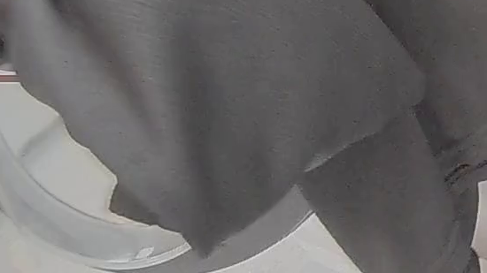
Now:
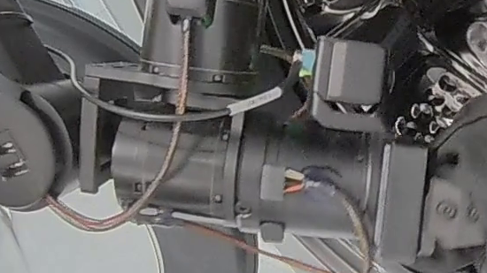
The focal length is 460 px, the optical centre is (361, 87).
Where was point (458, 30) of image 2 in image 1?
out of view
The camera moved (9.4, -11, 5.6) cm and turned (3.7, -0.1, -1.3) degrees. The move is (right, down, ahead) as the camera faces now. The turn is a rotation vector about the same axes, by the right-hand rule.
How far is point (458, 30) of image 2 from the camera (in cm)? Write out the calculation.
Match in image 1: out of view, so can't triangulate
Depth by eye: about 53.4 cm
